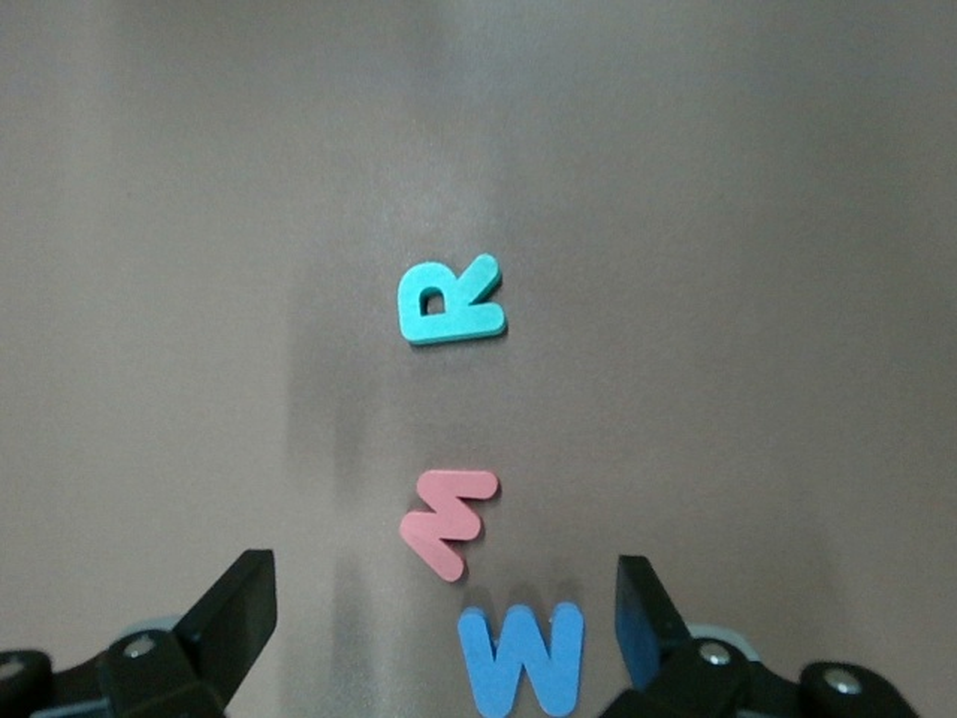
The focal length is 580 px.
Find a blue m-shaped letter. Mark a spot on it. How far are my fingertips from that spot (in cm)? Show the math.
Where the fingertips would meet: at (446, 584), depth ≈ 16.4 cm
Blue m-shaped letter: at (554, 669), depth ≈ 17.6 cm
Ahead = object depth - fingertip depth = 17.6 - 16.4 = 1.2 cm
Right of the fingertips ≈ 3.2 cm
Down from the fingertips ≈ 3.1 cm
Straight-line distance = √(ahead² + right² + down²) = √(1.2² + 3.2² + 3.1²) = 4.6 cm
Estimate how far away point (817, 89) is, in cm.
19.4
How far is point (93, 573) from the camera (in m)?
0.194
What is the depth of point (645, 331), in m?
0.190
